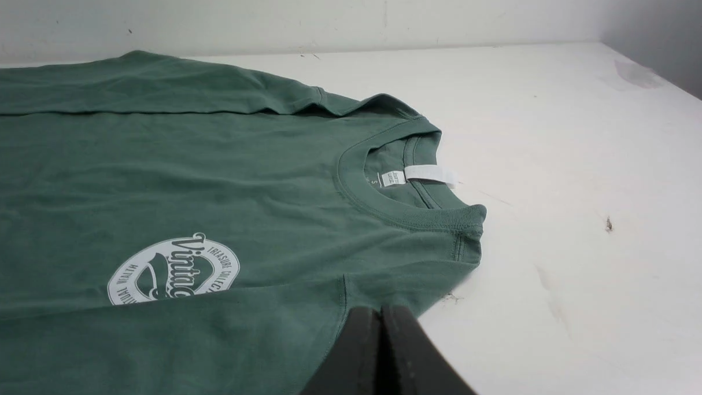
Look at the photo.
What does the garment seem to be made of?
It seems to be made of soft fabric, such as cotton.

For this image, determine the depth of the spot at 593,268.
33cm

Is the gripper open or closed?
The gripper looks closed, with its dark fingers together.

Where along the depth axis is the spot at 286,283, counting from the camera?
30cm

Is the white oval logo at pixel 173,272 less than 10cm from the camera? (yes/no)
no

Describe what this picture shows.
A green shirt with a white printed logo lies partly folded on a white surface, with a dark gripper at the bottom edge.

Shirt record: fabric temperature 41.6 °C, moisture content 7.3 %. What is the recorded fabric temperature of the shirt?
The shirt's recorded fabric temperature is 41.6 °C.

